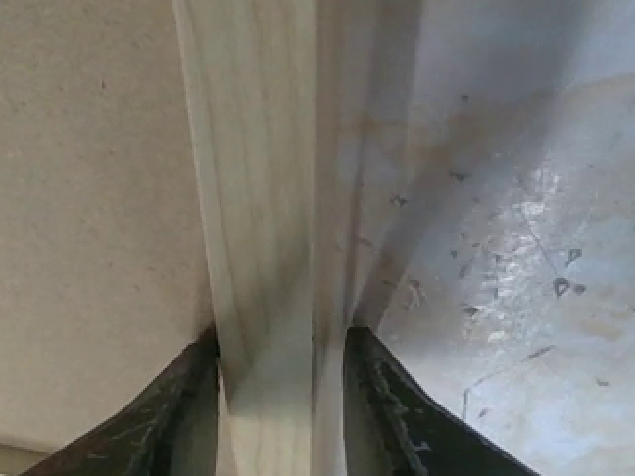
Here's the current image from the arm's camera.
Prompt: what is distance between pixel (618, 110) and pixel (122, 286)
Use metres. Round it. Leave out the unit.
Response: 0.08

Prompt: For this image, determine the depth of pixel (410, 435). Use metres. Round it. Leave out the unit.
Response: 0.09

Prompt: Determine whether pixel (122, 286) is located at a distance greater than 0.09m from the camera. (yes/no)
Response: Yes

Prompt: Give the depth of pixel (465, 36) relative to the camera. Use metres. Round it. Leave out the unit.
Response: 0.10

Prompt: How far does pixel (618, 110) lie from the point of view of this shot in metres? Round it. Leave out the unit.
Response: 0.10

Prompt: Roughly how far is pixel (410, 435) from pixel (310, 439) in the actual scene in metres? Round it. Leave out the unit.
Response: 0.06

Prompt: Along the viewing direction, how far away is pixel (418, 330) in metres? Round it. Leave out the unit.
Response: 0.14

